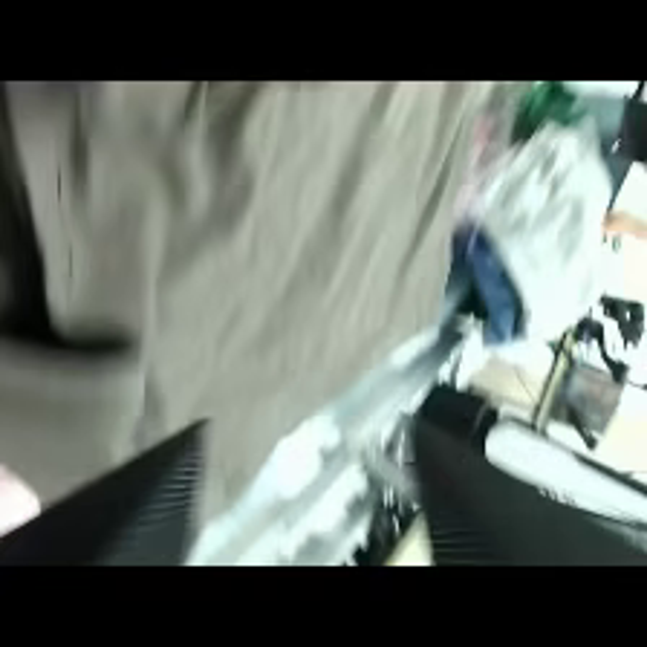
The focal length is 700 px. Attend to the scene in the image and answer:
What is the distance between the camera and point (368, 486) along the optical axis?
32.37 inches

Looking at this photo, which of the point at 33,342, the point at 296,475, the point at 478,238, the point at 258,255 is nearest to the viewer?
the point at 33,342

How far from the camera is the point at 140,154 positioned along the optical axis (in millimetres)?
302

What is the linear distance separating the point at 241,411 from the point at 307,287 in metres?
0.100

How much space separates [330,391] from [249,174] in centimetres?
27.5

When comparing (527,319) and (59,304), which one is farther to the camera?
(527,319)

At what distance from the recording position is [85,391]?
0.314 meters

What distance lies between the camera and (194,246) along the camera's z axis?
360mm

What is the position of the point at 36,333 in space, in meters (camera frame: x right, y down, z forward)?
(-0.110, 0.000, 0.288)

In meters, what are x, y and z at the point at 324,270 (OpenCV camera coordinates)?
(0.017, -0.047, 0.509)

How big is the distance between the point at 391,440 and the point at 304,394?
0.254 m

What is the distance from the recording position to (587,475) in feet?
2.554

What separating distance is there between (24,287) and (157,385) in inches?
4.56

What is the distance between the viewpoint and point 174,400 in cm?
39.5

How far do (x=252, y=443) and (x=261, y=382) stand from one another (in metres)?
0.050

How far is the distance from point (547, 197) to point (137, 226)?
0.611 metres

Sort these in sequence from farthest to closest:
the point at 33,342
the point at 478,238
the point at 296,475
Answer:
the point at 478,238 > the point at 296,475 > the point at 33,342

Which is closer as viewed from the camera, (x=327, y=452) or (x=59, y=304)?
(x=59, y=304)

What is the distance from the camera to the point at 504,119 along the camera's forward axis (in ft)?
2.619

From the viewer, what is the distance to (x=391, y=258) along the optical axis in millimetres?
623

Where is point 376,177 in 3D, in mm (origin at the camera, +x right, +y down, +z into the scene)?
(58, -121, 533)

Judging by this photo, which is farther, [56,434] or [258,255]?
[258,255]

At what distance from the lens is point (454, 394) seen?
2.755 ft
